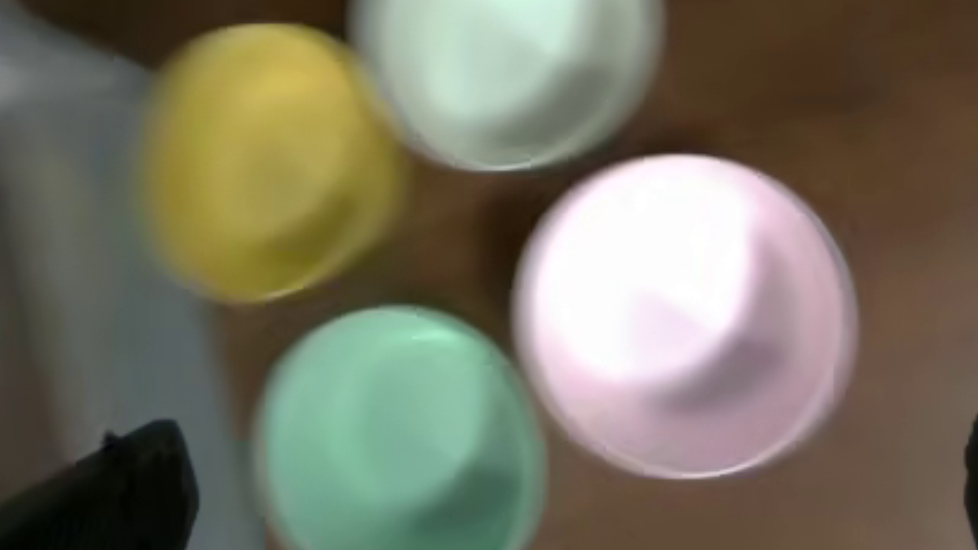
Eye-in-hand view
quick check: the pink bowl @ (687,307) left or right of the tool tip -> Right, as far as I can tell.
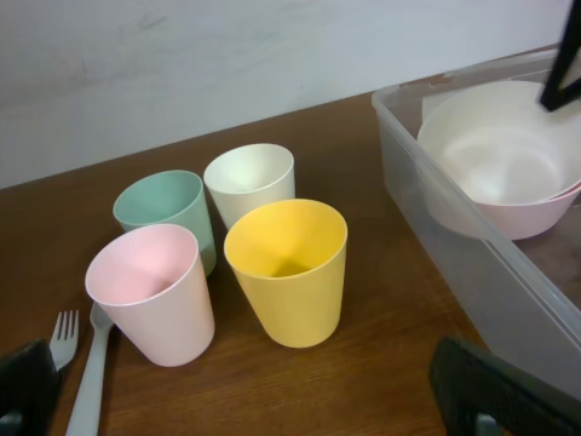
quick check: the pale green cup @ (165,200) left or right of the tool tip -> Left, as far as I can tell.
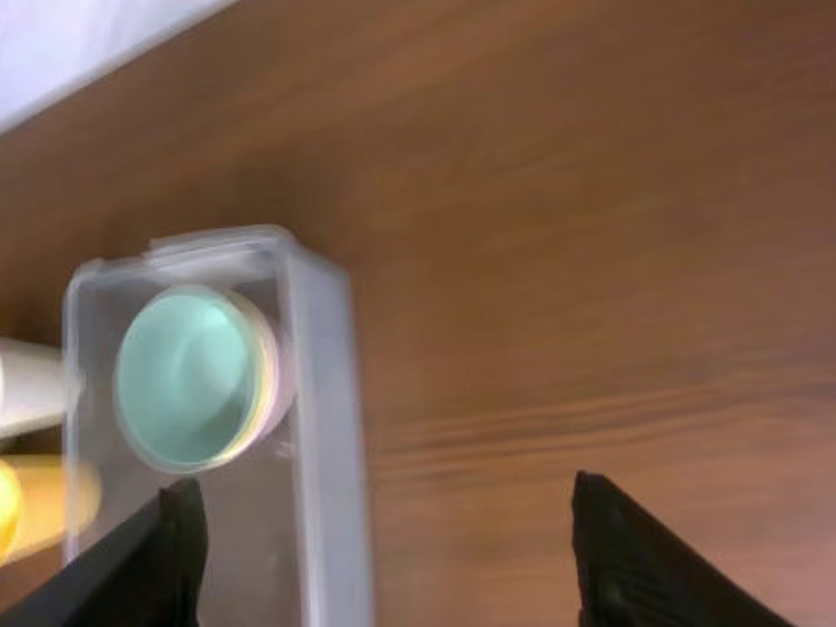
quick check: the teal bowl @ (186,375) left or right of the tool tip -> Left, as far as I can tell.
